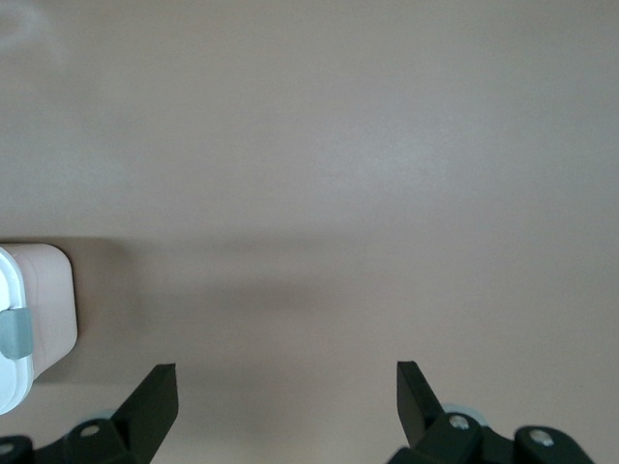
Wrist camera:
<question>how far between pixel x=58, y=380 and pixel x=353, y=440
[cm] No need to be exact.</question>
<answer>~53 cm</answer>
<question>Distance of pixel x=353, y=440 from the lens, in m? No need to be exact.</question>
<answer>~0.63 m</answer>
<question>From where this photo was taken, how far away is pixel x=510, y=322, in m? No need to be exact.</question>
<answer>~0.59 m</answer>
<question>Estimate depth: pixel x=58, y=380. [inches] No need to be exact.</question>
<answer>~26 in</answer>
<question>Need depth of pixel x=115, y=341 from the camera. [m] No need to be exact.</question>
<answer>~0.64 m</answer>
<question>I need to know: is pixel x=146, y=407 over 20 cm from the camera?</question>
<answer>no</answer>
